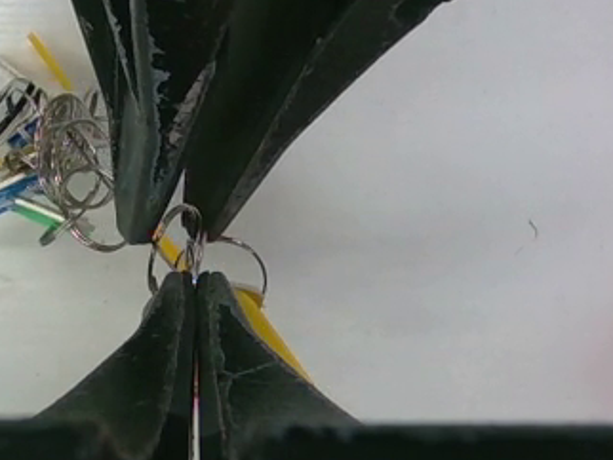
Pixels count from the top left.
Looking from the camera, how much further away is the point at [69, 257] than the point at [330, 67] (centimetres)? Digits only.
15.2

how far away is the point at [368, 12] from the point at [316, 276]
(Unit: centimetres) Digits only.
21.4

What's the camera depth reading for the point at [208, 44] (centimetres)? Digits only.
11.0

The point at [358, 388] or the point at [368, 12], which one's closer?
point at [368, 12]

How far is it from the point at [208, 44] over to the point at [330, 67] (centimetres)? Digits only.
2.2

